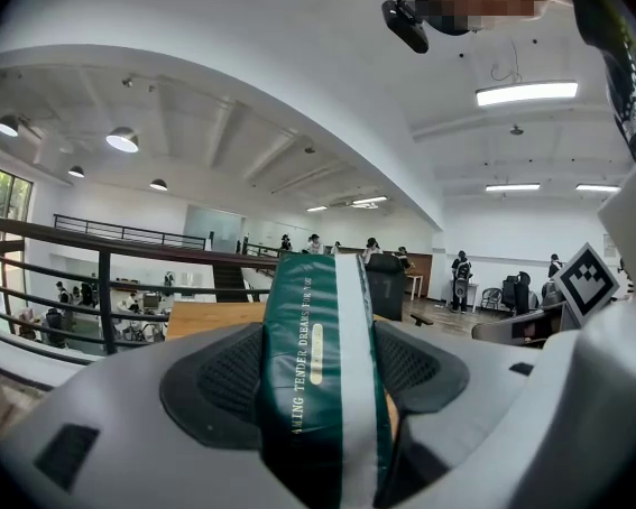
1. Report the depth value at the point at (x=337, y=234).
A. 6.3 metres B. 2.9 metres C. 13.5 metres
A
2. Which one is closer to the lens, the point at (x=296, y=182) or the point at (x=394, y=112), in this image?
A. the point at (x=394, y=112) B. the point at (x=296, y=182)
A
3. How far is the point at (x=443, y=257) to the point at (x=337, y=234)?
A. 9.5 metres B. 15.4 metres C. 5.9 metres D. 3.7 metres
D
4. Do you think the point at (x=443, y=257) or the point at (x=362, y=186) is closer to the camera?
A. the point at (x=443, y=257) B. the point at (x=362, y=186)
A
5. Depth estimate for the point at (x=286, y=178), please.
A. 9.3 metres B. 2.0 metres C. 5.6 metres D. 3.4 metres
C
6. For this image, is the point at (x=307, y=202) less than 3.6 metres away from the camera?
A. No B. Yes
A
